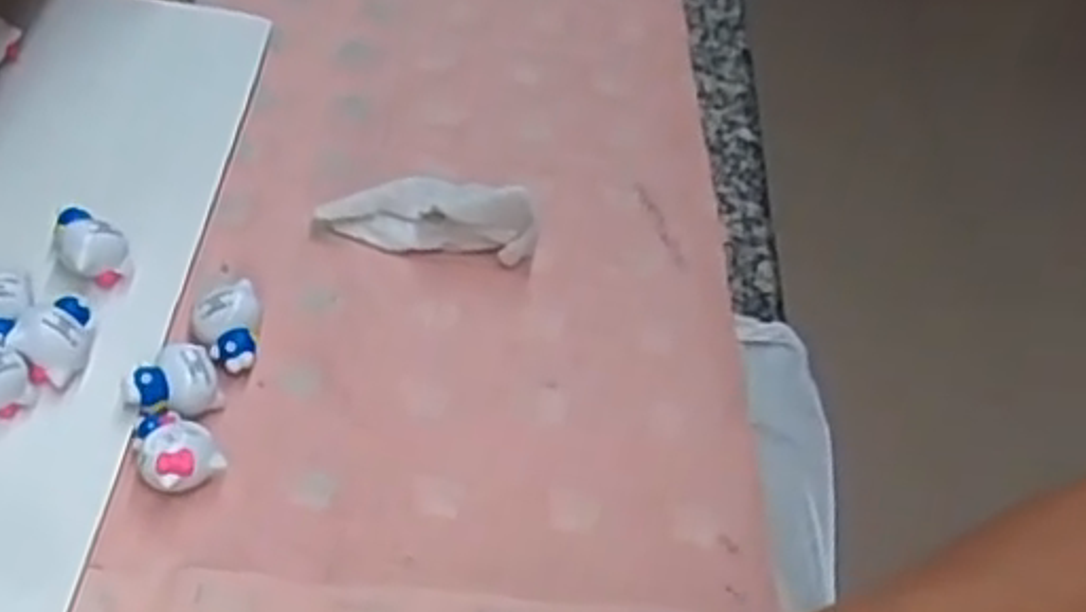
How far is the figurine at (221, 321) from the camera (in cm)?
43.8
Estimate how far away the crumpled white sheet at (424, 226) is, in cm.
48.5
